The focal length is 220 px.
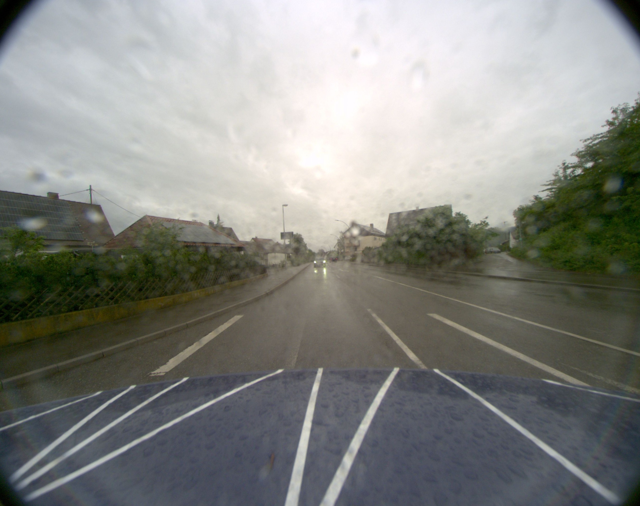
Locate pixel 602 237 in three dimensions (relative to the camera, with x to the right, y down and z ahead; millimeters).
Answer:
(14689, -947, 11736)

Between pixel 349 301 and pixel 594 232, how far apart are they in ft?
50.1

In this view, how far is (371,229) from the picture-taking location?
233 ft

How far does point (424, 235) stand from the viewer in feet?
68.5

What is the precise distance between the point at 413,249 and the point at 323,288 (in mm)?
15423

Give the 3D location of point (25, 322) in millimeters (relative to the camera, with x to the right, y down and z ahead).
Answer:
(-5886, 1329, 4474)

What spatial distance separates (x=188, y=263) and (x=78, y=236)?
22.1m

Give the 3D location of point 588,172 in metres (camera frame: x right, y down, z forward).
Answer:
(14.17, -4.40, 11.92)

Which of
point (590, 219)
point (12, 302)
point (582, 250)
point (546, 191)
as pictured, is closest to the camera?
point (12, 302)

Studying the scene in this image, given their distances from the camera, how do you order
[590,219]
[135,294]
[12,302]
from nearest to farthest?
[12,302]
[135,294]
[590,219]

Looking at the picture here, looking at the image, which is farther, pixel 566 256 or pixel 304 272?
pixel 304 272

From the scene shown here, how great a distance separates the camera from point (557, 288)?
8.93m

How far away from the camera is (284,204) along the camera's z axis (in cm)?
2753

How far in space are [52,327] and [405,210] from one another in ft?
140

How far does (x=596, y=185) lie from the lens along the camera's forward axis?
1127 cm

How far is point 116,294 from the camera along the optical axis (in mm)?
5883

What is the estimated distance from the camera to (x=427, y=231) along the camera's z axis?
2110 cm

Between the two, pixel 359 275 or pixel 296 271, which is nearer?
pixel 359 275

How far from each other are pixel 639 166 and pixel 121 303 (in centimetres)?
2085

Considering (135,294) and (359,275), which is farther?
(359,275)

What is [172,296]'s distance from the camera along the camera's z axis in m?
7.49

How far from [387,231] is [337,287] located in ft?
98.8

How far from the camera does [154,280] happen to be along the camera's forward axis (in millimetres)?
6816
